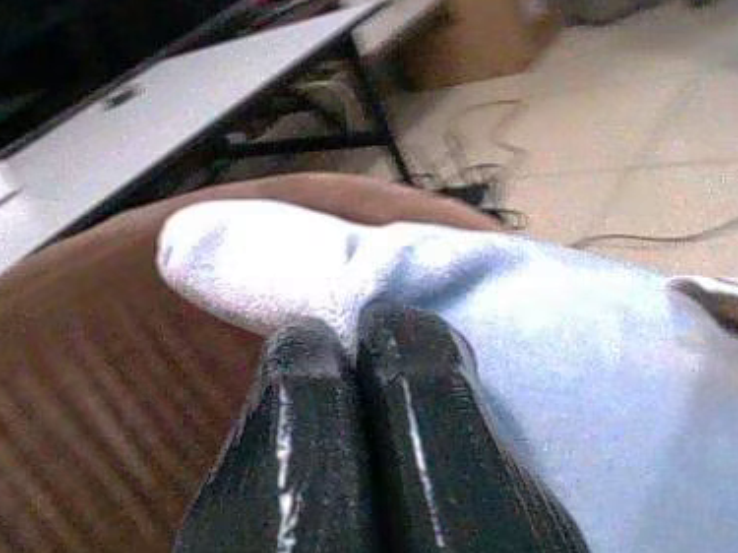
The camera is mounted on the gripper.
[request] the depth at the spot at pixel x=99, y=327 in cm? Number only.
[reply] 79.7
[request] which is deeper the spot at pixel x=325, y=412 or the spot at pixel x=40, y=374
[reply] spot at pixel x=40, y=374
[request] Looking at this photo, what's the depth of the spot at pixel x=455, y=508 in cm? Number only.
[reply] 6.5
